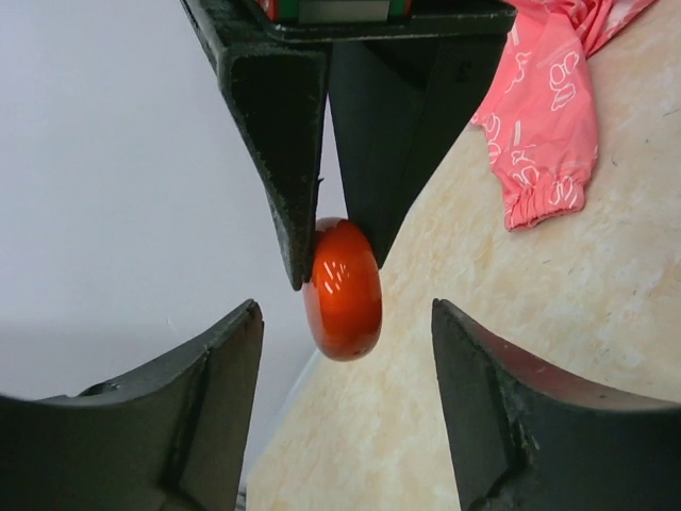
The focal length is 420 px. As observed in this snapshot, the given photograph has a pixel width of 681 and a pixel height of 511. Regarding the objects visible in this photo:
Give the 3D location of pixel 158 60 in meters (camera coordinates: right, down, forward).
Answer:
(-0.262, -0.273, 0.573)

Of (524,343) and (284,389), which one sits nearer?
(524,343)

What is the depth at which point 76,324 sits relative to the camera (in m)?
0.654

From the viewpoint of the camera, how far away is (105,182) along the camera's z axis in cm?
60.5

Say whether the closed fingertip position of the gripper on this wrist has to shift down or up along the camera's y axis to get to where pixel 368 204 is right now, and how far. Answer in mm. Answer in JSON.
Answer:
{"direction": "up", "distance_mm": 36}

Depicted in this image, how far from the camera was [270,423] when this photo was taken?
0.773 metres

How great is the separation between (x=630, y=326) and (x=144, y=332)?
26.26 inches

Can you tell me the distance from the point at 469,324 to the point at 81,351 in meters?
0.731

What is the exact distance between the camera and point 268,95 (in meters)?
0.083

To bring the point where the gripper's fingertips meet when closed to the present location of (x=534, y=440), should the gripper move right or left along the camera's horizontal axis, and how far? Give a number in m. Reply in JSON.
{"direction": "right", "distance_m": 0.030}

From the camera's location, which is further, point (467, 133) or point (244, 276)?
point (244, 276)

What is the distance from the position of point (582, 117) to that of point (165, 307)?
62.8 cm

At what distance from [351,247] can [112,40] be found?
606 mm

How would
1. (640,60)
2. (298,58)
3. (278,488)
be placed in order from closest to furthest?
(298,58) < (640,60) < (278,488)

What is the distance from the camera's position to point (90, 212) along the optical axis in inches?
24.09

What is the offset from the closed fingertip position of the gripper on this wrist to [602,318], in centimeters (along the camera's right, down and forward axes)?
(18.2, 2.6, 14.4)

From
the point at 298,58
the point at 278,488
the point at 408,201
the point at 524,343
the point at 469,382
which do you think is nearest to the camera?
the point at 298,58

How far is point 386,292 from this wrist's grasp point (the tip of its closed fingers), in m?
0.479

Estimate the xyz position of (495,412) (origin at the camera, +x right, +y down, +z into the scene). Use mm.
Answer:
(31, 32, 85)

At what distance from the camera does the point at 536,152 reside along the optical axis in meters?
0.397

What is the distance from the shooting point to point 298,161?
0.320 feet

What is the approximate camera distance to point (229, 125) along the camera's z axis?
2.025 feet

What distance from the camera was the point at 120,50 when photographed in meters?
0.560

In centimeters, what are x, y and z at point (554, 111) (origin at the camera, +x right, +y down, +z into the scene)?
(21.3, -14.7, 42.0)

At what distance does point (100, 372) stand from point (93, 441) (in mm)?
756

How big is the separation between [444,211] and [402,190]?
0.482 m

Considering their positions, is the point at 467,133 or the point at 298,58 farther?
the point at 467,133
